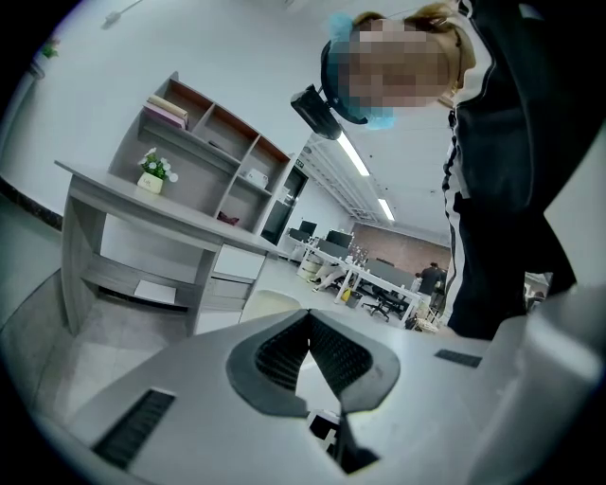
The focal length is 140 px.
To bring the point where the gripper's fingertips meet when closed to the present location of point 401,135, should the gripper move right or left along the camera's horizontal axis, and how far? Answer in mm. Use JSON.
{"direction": "right", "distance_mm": 1518}

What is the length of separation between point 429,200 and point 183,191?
4262mm

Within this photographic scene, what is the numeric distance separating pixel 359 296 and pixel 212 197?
2.925 m

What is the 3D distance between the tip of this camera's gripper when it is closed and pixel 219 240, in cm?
51.2

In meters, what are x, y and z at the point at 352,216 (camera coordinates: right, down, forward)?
(1.914, -1.025, 5.534)

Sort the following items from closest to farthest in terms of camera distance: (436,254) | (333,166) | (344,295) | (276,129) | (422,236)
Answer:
(276,129)
(344,295)
(333,166)
(436,254)
(422,236)

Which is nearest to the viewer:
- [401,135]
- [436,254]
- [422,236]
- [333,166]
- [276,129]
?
[276,129]

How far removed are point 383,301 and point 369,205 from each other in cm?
316.5

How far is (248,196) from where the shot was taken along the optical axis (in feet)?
2.942

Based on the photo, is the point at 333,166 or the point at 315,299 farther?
the point at 333,166

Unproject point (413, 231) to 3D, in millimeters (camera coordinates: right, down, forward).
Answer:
(3651, -342, 4124)

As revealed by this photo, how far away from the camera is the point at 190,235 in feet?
1.377

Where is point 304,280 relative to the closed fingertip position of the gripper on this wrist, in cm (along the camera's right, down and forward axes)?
(-3.3, 85.2, 308.3)

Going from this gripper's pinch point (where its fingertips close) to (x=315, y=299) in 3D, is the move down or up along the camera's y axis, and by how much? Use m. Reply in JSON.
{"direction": "down", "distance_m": 0.945}

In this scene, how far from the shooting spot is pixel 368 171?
242.8 cm

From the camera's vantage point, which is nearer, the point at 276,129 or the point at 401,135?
the point at 276,129

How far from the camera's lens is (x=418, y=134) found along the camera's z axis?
4.860ft

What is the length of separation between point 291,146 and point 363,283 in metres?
4.751

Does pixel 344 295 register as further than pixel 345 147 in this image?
Yes

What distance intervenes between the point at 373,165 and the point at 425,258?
3.340m

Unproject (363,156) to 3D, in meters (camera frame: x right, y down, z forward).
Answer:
(1.229, -1.817, 2.641)

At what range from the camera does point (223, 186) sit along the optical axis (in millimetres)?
773

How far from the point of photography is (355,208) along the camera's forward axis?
4.859 m

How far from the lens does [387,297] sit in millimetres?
2591

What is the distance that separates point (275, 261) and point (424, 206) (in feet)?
14.092

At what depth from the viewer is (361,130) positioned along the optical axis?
197.3 centimetres

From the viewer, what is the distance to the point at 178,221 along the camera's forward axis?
0.378m
